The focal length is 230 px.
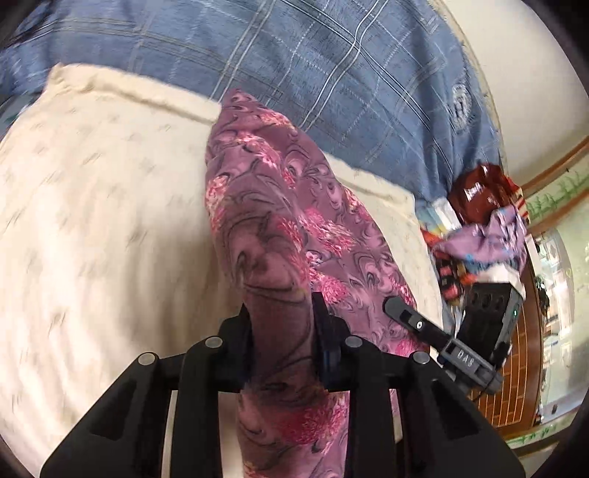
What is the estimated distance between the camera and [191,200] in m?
0.194

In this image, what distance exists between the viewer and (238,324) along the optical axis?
87mm

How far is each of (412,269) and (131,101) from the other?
0.536 m

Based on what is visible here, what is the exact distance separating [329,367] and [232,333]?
0.128 ft

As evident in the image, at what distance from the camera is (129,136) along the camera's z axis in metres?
0.176

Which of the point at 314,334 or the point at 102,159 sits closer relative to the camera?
the point at 314,334

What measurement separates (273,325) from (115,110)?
282mm

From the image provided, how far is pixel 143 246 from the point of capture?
0.151m

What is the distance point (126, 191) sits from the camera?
15.7cm

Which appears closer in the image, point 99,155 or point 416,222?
point 99,155

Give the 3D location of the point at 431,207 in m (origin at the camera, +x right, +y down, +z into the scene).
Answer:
(0.409, -0.098, 0.541)

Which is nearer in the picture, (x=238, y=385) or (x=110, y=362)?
(x=238, y=385)

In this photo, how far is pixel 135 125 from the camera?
0.185 meters

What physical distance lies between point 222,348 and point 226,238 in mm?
55

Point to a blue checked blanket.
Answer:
(295, 66)

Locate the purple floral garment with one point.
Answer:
(280, 206)

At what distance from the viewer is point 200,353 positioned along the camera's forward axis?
0.067m

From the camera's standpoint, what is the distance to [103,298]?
118mm

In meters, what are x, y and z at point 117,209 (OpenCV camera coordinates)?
(-0.138, -0.027, 0.147)
